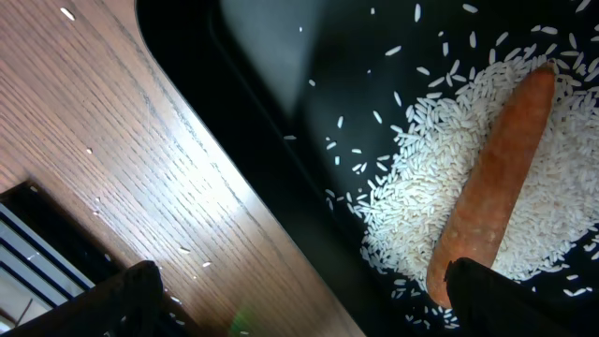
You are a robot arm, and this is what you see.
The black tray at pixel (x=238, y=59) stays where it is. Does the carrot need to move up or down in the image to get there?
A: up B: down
A
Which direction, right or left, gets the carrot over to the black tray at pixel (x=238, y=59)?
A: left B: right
A
